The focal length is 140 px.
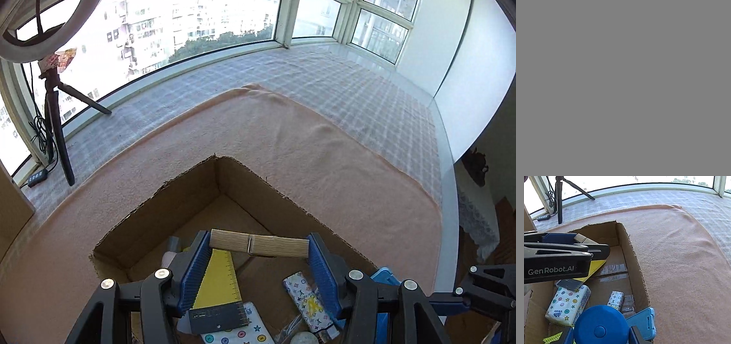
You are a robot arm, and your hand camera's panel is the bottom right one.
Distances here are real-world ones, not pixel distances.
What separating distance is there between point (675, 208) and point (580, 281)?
397 mm

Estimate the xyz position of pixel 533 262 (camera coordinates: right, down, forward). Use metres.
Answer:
(-0.058, -0.001, 0.073)

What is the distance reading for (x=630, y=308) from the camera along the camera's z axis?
0.698 feet

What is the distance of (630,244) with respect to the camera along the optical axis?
0.226 m

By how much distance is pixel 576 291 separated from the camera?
0.207 metres

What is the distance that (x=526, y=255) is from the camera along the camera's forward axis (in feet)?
0.236

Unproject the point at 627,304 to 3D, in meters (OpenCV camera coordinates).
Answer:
(0.001, 0.072, 0.218)

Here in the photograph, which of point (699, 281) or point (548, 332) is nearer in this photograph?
point (548, 332)

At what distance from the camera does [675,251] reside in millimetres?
301

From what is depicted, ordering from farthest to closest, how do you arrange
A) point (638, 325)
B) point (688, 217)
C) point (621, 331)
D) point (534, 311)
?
1. point (688, 217)
2. point (534, 311)
3. point (638, 325)
4. point (621, 331)

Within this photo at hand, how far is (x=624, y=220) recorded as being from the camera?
395 mm

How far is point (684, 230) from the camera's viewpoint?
35.4 centimetres

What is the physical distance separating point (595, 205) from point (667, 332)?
48.4cm

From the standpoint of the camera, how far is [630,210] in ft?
1.429

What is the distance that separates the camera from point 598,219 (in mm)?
414

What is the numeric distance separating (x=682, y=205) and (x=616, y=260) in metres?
0.378

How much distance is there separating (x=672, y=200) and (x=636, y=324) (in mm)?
506

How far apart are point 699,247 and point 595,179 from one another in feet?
1.647

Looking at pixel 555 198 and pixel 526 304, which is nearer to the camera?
pixel 526 304

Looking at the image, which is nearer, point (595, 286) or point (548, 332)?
point (548, 332)

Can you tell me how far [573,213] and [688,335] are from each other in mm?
523

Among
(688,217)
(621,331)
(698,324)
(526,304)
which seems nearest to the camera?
(621,331)

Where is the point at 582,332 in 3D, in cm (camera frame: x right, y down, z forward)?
(-3.6, 5.9, 9.8)
